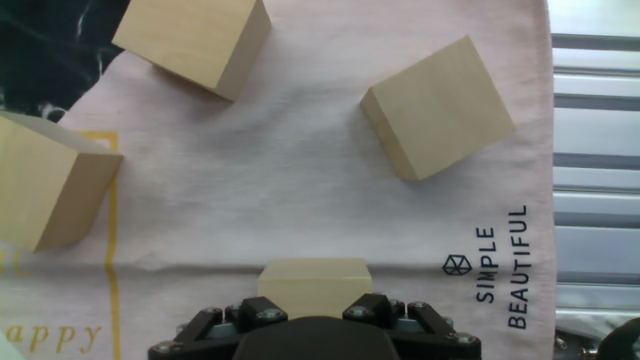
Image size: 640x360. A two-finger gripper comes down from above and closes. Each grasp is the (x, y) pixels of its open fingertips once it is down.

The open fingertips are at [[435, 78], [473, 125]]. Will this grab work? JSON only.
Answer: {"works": false, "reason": "too_narrow"}

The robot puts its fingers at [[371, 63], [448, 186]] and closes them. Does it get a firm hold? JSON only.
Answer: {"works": true}

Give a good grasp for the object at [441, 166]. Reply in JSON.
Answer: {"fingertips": [[428, 36], [471, 171]]}

